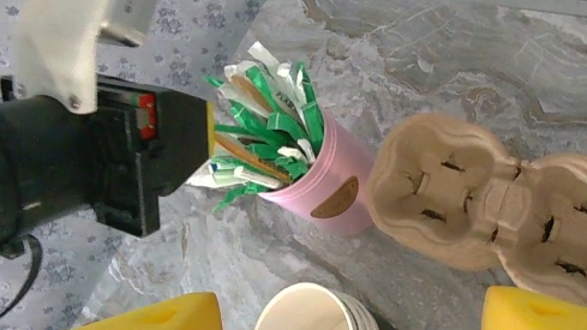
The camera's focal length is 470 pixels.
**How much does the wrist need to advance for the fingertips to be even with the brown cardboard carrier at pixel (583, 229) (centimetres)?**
Close to 21.8 centimetres.

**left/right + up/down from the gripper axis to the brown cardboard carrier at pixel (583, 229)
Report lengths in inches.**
It's 7.0 inches right and 5.6 inches down in the gripper's frame.

